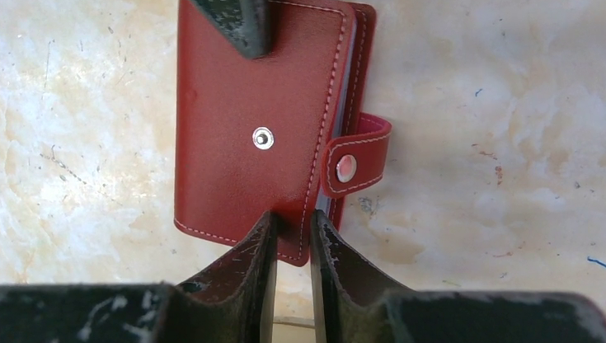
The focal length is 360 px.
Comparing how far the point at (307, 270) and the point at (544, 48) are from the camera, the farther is the point at (307, 270).
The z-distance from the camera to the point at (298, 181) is 13.8 centimeters.
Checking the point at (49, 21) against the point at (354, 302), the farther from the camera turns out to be the point at (49, 21).
